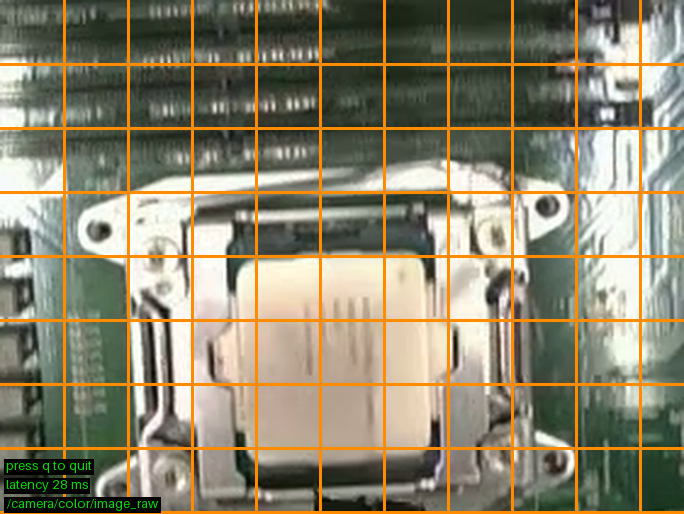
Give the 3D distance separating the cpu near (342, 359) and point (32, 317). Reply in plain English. The 3D distance between the cpu near (342, 359) and point (32, 317) comes to 66 millimeters.
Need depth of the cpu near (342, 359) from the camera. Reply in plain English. Measured from the camera, the cpu near (342, 359) is 204 millimeters away.
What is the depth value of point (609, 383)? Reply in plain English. From the look of it, point (609, 383) is 218 millimeters from the camera.
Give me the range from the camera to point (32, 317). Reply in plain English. The camera sees point (32, 317) at a depth of 206 millimeters.
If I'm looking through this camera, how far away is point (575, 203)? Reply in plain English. Along the camera's viewing axis, point (575, 203) is 211 millimeters out.
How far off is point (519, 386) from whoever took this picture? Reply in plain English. Relative to the camera, point (519, 386) sits at a depth of 210 millimeters.
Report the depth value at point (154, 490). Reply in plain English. The photo places point (154, 490) at a depth of 209 millimeters.
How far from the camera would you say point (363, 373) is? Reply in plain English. Measured from the camera, point (363, 373) is 205 millimeters away.
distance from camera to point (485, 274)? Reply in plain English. Looking through the camera, point (485, 274) is about 206 millimeters away.
